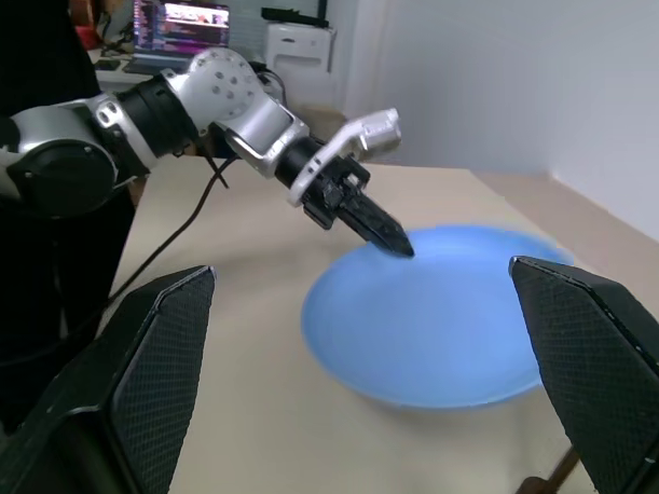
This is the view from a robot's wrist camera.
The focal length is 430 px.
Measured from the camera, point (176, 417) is 7.4 centimetres away.
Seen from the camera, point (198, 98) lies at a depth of 33.8 centimetres.
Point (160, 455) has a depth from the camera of 6.8 centimetres.
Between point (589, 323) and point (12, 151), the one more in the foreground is point (589, 323).
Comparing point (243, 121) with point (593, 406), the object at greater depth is point (243, 121).
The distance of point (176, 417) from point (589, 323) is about 7.4 centimetres.
